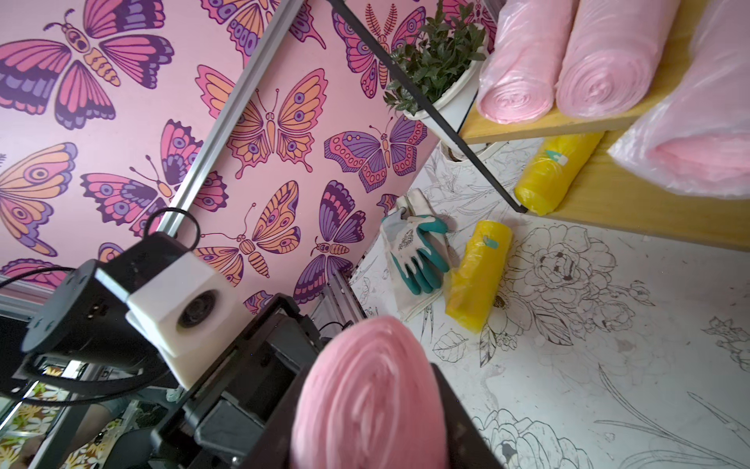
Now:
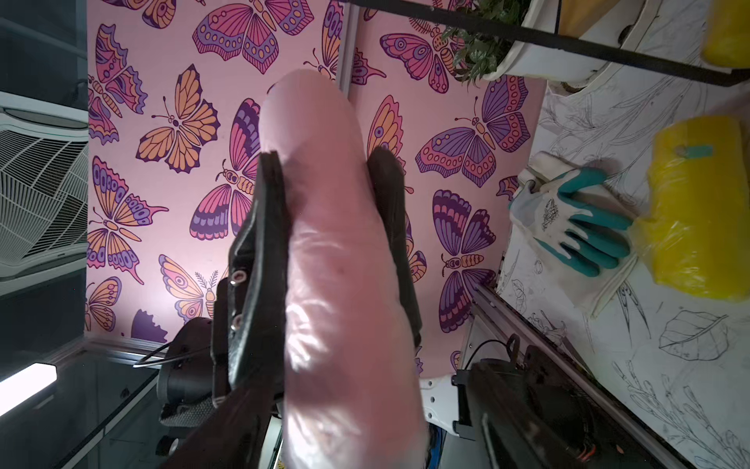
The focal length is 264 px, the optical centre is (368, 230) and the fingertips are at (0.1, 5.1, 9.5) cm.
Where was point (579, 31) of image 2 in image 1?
[469, 142]
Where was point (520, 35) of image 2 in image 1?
[432, 113]
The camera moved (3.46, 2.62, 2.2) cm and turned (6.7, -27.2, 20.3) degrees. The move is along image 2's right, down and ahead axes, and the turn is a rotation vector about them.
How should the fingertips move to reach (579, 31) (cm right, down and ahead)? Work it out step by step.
In image 1: (469, 142)
Lens distortion: small, but non-square pixels can throw off triangulation
Depth by eye: about 19.6 cm
Right of the camera: about 15.7 cm
Down from the camera: about -13.8 cm
From the fingertips = (right, down, depth) - fingertips = (15.7, -13.8, 19.6) - (0.1, 5.1, 9.5) = (15.6, -18.9, 10.1) cm
Would closing now pinch that exact spot? no
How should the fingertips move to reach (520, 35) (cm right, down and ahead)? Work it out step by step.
In image 1: (432, 113)
Lens distortion: small, but non-square pixels can throw off triangulation
Depth by eye: about 20.5 cm
Right of the camera: about 11.9 cm
Down from the camera: about -14.1 cm
From the fingertips = (right, down, depth) - fingertips = (11.9, -14.1, 20.5) - (0.1, 5.1, 9.5) = (11.8, -19.2, 11.0) cm
Would closing now pinch that exact spot? no
